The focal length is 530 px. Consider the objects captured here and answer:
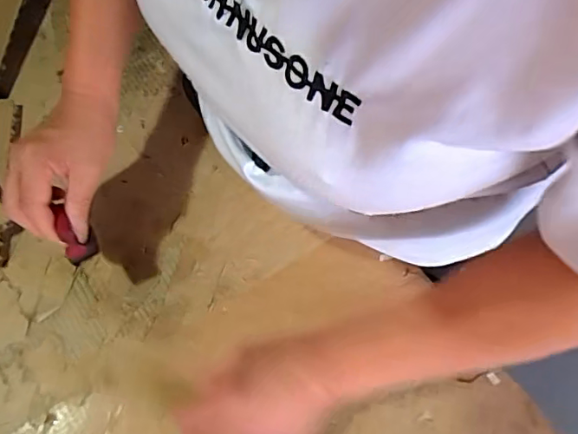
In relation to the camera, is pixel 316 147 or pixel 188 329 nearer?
pixel 316 147

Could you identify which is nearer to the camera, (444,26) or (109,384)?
(444,26)

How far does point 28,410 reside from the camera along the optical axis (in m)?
0.480

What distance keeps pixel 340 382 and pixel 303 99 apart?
0.213 metres

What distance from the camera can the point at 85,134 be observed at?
430 mm

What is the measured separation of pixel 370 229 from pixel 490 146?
0.781 feet

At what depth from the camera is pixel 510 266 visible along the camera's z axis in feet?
1.188

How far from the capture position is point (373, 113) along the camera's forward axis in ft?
0.759

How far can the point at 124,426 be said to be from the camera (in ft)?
1.588

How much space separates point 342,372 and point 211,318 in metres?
0.197

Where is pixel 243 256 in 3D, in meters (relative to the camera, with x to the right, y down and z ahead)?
(-0.051, 0.042, 0.562)

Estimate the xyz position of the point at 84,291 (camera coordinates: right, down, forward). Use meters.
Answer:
(-0.216, 0.078, 0.529)

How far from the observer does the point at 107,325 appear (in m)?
0.517

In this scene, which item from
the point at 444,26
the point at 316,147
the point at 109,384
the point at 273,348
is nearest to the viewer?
the point at 444,26

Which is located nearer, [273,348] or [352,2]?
[352,2]

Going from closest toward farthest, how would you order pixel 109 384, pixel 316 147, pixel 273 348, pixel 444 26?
pixel 444 26, pixel 316 147, pixel 273 348, pixel 109 384

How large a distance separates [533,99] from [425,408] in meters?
0.402

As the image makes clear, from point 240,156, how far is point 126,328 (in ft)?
0.733

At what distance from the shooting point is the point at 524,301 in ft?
1.124

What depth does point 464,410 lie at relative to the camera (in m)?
0.526

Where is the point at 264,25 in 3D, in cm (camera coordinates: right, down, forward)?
(-1.3, -8.7, 24.3)

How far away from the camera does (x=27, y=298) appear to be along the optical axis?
52.3cm

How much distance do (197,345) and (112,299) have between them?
101mm
